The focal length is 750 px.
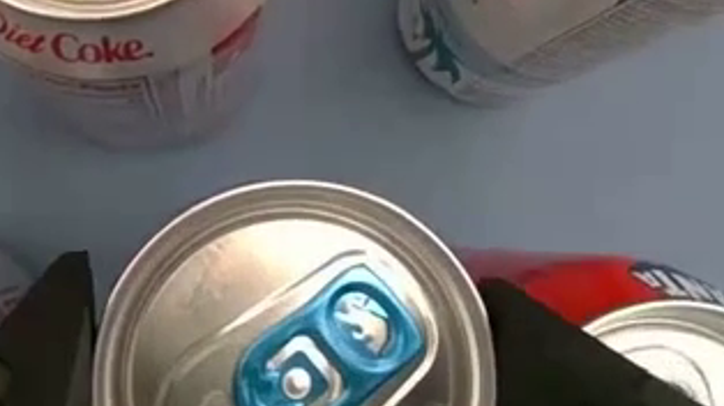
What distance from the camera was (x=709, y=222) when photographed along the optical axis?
260 millimetres

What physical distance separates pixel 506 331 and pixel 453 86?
14.1 centimetres

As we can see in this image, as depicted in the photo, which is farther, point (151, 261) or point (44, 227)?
point (44, 227)

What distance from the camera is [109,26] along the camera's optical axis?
0.106m

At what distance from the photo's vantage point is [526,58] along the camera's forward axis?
18.7cm

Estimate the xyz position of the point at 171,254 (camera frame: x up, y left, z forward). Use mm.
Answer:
(-7, 24, 94)

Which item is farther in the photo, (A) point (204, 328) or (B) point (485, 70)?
(B) point (485, 70)

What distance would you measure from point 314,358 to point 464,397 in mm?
19

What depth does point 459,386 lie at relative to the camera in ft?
0.315

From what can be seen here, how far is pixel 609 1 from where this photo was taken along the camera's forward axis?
147 mm

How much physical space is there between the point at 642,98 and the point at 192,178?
146 millimetres

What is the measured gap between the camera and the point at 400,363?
94 mm

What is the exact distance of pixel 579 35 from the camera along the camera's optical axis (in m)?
0.165

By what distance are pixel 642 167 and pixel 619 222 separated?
1.9 cm

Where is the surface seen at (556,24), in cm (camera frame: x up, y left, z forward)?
(3.7, -3.9, 16.4)

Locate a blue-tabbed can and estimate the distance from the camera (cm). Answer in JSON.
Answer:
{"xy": [296, 377], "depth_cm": 9.2}

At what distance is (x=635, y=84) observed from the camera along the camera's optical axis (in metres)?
0.256
